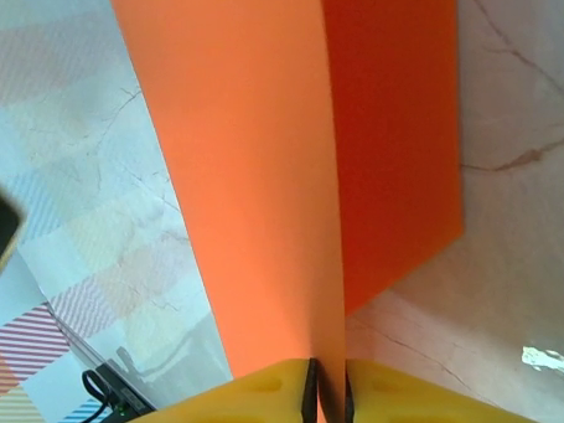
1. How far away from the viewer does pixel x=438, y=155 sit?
2.9 in
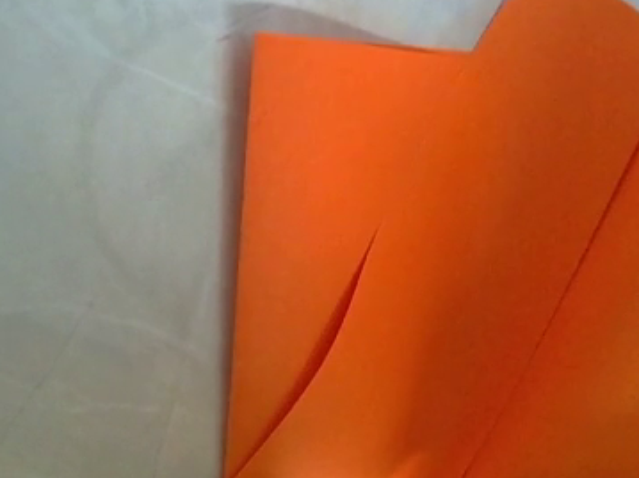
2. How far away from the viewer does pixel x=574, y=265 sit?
4.6 in
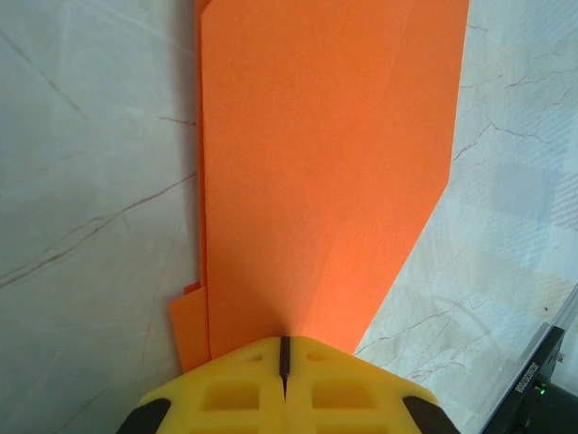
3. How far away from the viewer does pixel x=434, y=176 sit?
4.8 in
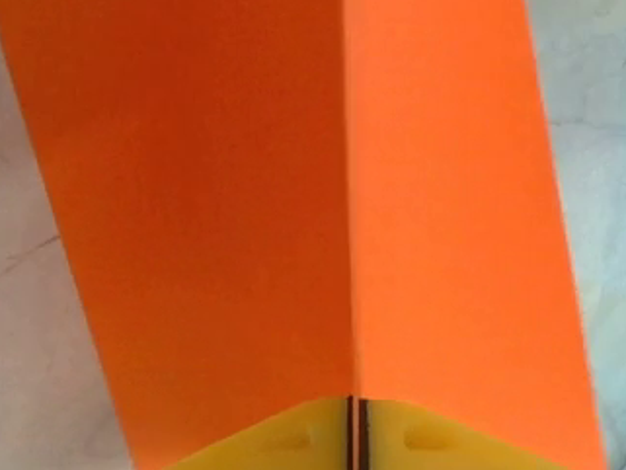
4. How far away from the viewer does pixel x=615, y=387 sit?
15.1 in
